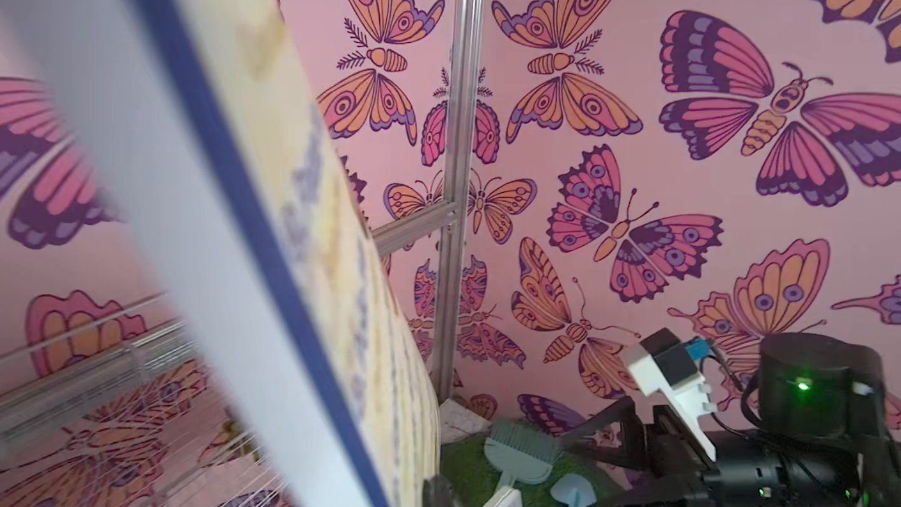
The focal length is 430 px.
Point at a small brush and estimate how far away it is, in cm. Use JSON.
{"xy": [522, 450], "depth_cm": 77.7}
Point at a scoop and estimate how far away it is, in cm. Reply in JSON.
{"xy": [573, 491], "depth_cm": 70.0}
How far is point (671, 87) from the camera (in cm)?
56.7
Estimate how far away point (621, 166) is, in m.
0.630
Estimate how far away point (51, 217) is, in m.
0.344
